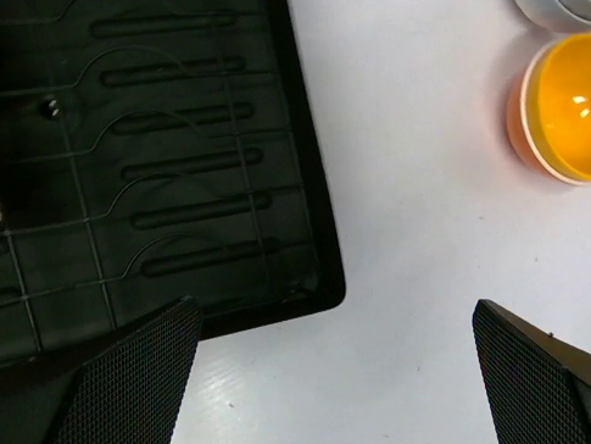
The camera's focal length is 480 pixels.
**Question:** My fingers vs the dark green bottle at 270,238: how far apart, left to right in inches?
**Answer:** I don't see any dark green bottle in this image.

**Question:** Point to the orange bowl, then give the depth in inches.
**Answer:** 583,107, 15.8in

